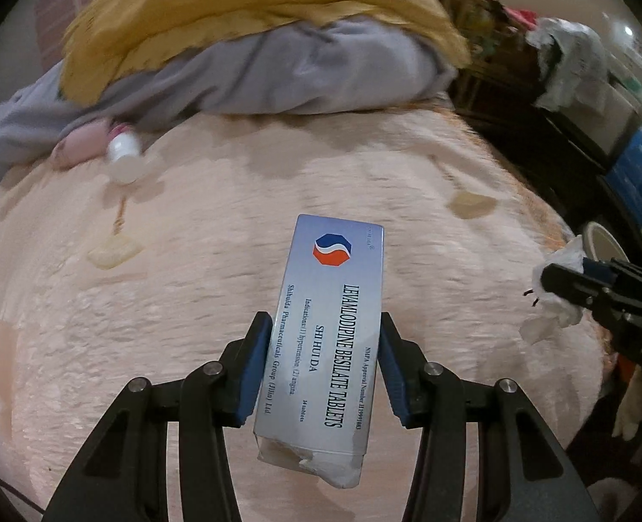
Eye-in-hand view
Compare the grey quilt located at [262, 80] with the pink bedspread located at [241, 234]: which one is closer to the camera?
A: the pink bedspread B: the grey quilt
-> A: the pink bedspread
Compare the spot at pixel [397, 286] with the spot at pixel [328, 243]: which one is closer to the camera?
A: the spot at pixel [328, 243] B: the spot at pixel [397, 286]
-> A: the spot at pixel [328, 243]
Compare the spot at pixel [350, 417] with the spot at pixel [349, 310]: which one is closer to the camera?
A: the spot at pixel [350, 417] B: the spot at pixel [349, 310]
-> A: the spot at pixel [350, 417]
